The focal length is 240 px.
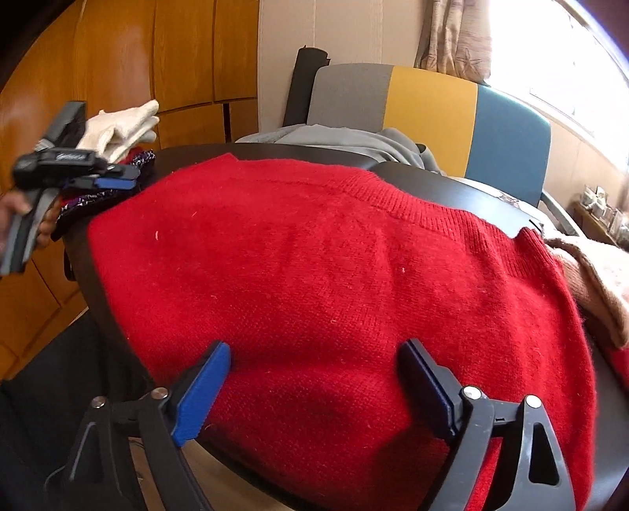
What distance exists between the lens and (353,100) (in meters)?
0.87

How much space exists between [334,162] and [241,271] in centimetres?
39.5

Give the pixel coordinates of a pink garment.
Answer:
(589, 283)

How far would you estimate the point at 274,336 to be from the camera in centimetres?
11.2

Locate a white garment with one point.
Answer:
[122, 125]

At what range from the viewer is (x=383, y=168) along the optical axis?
438 millimetres

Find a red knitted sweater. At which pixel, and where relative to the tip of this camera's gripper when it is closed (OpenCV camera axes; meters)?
(314, 256), offset (-0.001, -0.048, 0.016)

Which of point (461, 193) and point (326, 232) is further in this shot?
point (461, 193)

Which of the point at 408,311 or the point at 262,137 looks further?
the point at 262,137

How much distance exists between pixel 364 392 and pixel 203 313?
9.2 centimetres

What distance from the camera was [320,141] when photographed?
2.606 feet

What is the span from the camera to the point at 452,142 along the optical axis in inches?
29.50

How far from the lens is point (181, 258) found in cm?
15.5

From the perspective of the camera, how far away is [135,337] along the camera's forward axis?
0.363 feet

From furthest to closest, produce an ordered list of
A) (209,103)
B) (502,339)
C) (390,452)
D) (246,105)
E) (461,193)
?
1. (246,105)
2. (209,103)
3. (461,193)
4. (502,339)
5. (390,452)

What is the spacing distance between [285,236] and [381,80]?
42.33 inches

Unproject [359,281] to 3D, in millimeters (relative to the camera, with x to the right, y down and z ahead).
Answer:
(25, 3, 134)

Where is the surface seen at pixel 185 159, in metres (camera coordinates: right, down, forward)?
(-0.341, -0.308, 0.526)

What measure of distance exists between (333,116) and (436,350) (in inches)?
45.16

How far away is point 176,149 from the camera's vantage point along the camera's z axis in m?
0.67
